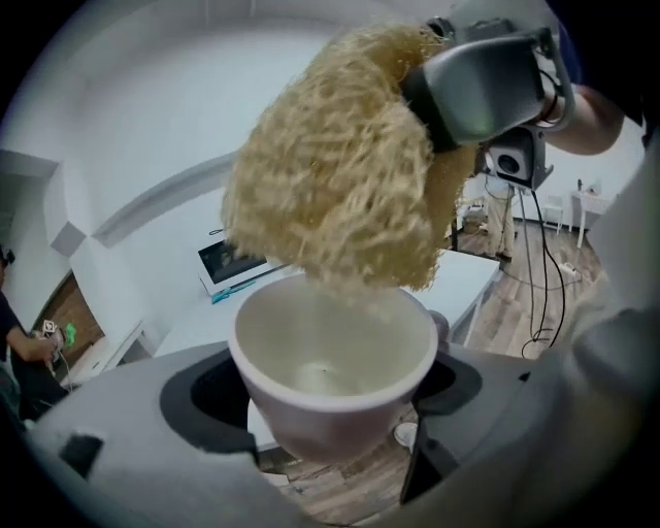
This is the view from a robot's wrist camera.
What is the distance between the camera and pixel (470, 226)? Close to 1831mm.
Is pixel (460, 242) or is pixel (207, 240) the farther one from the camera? Pixel (460, 242) is farther.
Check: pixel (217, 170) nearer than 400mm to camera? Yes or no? no
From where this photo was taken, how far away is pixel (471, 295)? Pixel (471, 295) sits about 245mm away.
